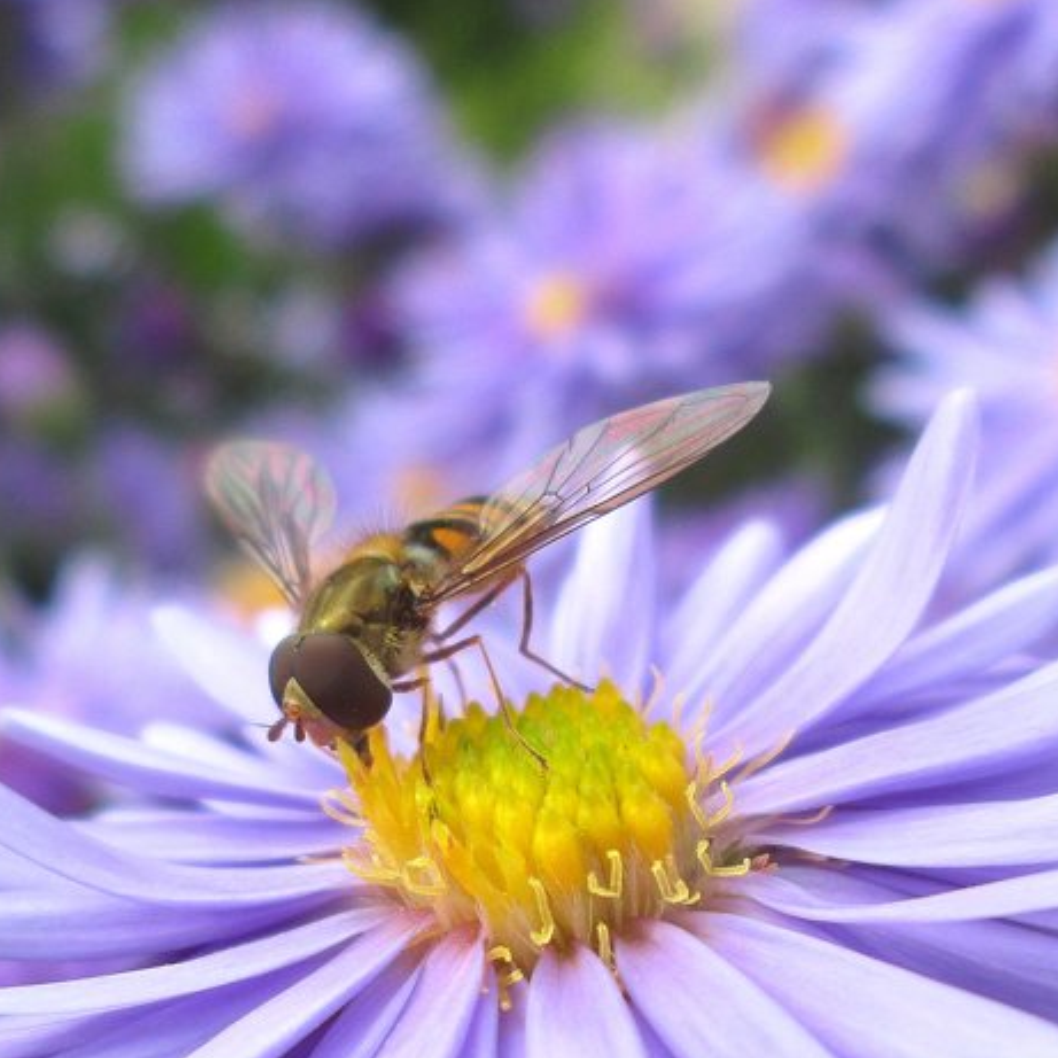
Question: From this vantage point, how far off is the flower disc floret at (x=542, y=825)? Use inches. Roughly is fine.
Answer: Approx. 3 inches.

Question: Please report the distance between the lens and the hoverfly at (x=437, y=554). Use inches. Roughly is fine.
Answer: Approx. 3 inches.

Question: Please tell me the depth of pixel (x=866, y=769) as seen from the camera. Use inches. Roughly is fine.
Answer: Approx. 3 inches.

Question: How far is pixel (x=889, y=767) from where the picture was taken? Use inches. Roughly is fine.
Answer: Approx. 3 inches.

